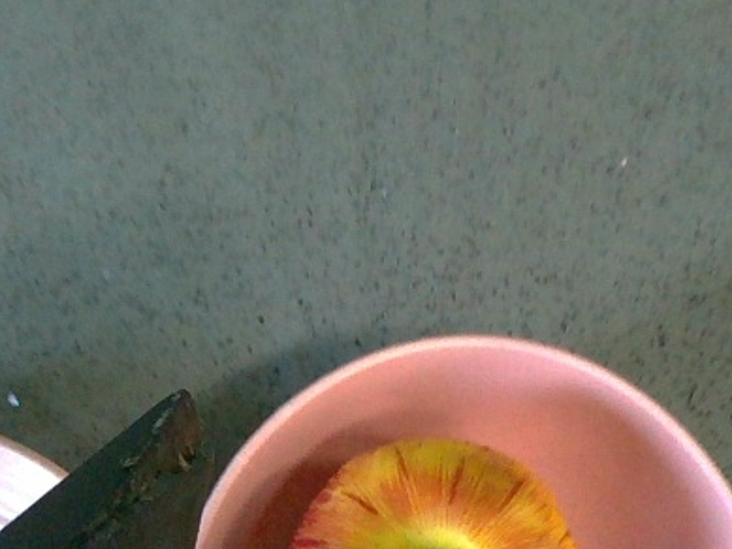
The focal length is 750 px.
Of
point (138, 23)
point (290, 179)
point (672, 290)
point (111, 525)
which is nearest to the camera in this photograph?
point (111, 525)

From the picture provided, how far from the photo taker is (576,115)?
12.05 inches

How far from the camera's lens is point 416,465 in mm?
172

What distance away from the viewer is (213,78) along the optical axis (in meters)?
0.32

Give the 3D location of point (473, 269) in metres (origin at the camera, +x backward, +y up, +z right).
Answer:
(-0.270, 0.002, 0.039)

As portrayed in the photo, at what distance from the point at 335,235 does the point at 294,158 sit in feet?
0.13

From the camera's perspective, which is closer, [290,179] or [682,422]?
[682,422]

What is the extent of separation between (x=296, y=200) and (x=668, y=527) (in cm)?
17.1

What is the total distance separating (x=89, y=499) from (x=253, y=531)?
0.11 meters

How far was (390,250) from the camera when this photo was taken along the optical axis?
27.3cm

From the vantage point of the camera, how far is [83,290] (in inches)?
10.47

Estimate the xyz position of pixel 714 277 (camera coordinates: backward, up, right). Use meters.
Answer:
(-0.267, -0.001, 0.129)

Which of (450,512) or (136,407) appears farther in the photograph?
(136,407)

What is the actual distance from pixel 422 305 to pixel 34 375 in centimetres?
12.7

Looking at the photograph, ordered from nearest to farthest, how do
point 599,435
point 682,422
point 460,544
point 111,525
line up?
point 111,525
point 460,544
point 599,435
point 682,422

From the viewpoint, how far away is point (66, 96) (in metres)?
0.31

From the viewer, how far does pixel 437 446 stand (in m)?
0.17

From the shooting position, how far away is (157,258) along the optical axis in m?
0.27

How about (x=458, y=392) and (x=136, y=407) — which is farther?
(x=136, y=407)

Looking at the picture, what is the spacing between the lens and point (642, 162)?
29.3 cm

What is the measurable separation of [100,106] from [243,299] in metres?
0.11

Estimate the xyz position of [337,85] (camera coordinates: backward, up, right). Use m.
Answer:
(-0.314, 0.079, -0.012)

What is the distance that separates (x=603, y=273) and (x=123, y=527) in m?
0.22
